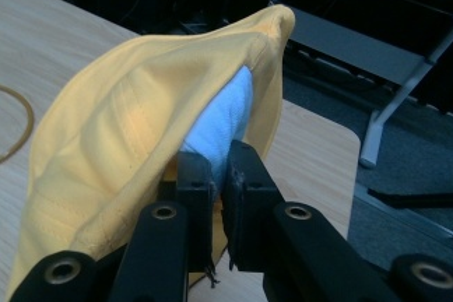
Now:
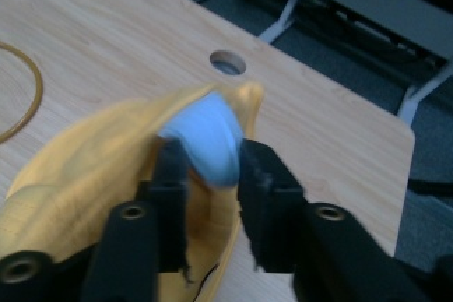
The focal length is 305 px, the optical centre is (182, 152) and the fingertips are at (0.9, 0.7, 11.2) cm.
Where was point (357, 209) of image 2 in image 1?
[318, 206]
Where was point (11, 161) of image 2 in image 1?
[9, 178]
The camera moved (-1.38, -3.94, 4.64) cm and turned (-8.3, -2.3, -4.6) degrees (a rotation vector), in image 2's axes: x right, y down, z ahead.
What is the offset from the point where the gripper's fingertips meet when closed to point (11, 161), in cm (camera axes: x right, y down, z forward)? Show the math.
Same point in image 1: (9, 178)
Lens distortion: small
Without the rotation = (9, 178) rotated by (8.3, 2.3, 4.6) degrees = (25, 120)
Shift in y = 120 - 161 = -41 px
Pixels from centre = 120 - 152 = -32 px
Depth = (focal length · move down - pixels from centre · move ahead) / shift = (305 · (-3.94) - (-32) · 4.64) / (-41) = (-1201.7 - (-148.48)) / (-41) = -1053.22 / (-41) = 25.7 cm
Right of the camera = (x - centre x) · depth / focal length = (11 - 182) · 25.7 / 305 = -14.4 cm
Down from the camera = (y - centre y) · depth / focal length = (161 - 152) · 25.7 / 305 = 0.8 cm
From the fingertips = (right, down, depth) - fingertips = (-14.4, 0.8, 25.7) - (0.9, 0.7, 11.2) = (-15.3, 0.1, 14.5) cm
Between the fingers? no
